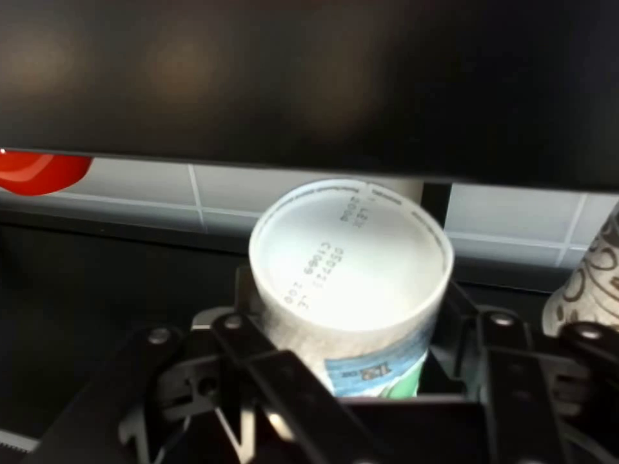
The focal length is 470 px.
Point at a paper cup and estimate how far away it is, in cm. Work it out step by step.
Position in the image: (351, 250)
Opposite edges: (250, 258), (436, 313)
Apparent span = sqrt((436 - 250)**2 + (313 - 258)**2) = 194 px
Physical span ~ 5.7 cm
Depth = focal length * physical span / apparent span = 470 * 5.7 / 194 = 13.8 cm
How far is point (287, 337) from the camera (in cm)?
14.2
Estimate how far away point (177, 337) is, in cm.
11.5
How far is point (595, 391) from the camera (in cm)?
11.4
